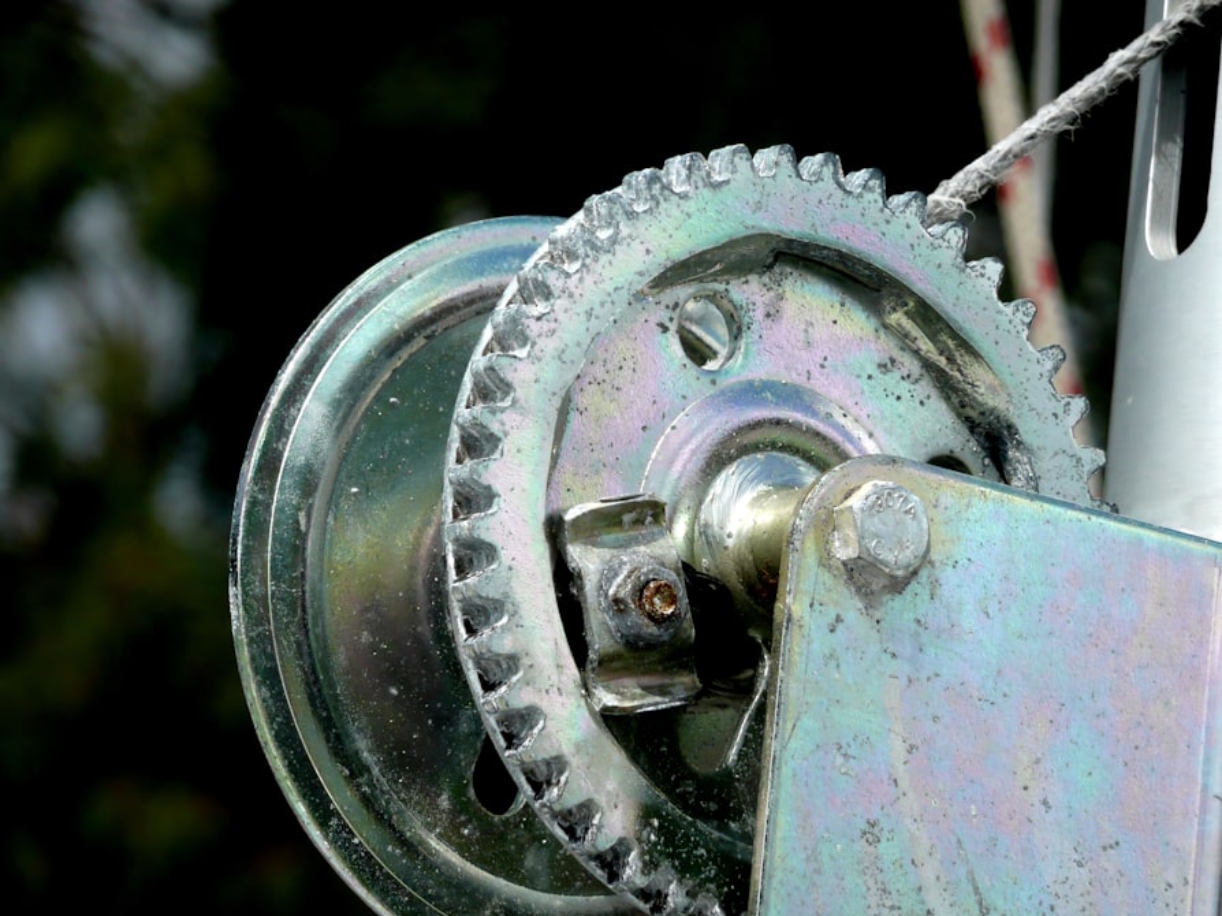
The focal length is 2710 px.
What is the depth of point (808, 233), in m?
0.455
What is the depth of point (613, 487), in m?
0.452
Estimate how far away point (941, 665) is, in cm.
41.0
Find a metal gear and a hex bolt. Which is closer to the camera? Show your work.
Metal gear: pixel (696, 398), depth: about 46.1 cm
Hex bolt: pixel (880, 533), depth: about 40.1 cm
Compare the depths: 40.1 < 46.1
Closer: hex bolt
